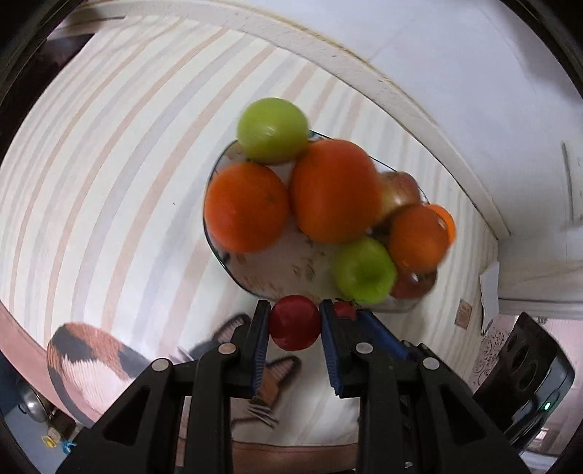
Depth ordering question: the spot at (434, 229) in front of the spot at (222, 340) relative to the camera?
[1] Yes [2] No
[1] Yes
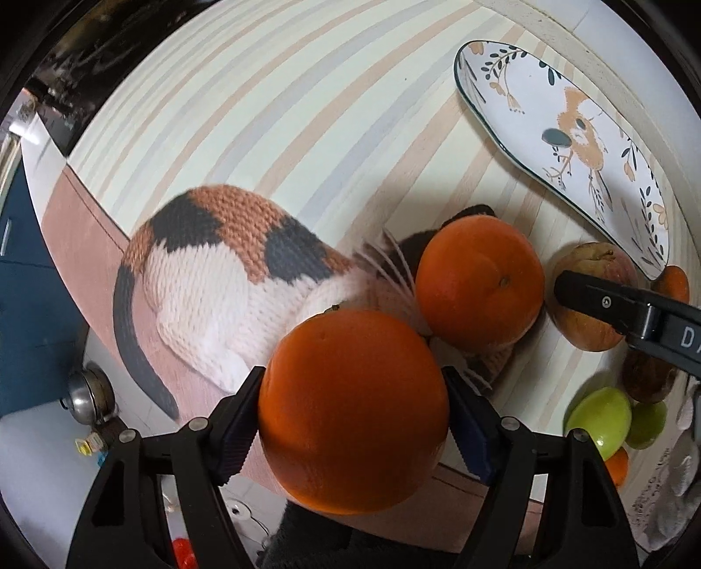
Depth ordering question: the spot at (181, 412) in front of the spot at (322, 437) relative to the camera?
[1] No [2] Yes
[1] No
